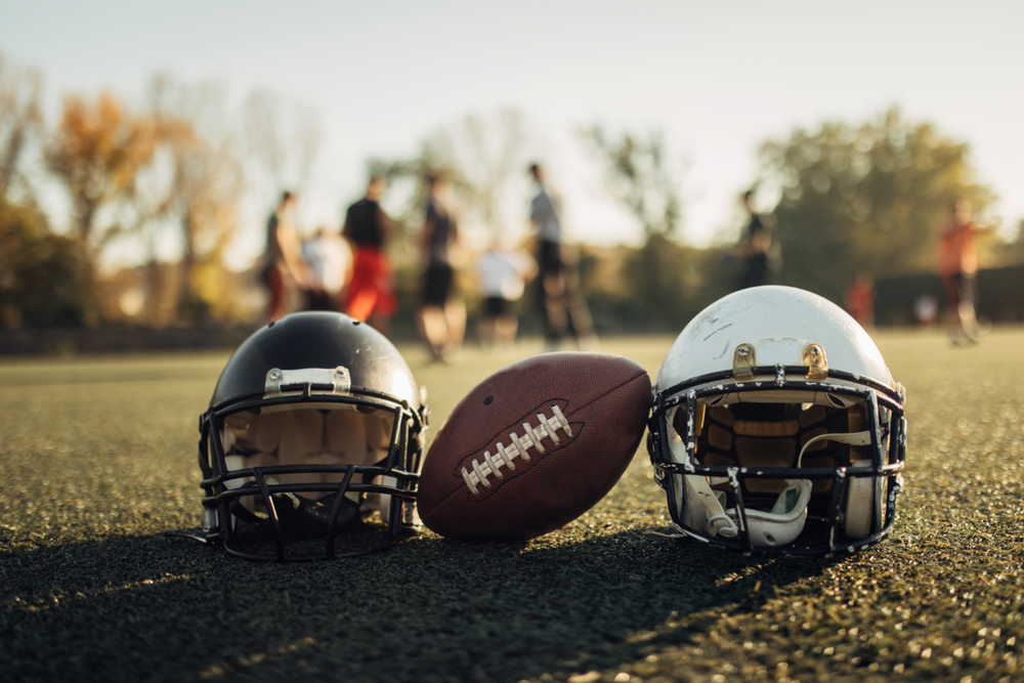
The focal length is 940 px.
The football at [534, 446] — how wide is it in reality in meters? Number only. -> 0.166
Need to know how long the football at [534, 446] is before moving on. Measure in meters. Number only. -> 0.273
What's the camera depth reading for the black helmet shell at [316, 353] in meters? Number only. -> 1.010
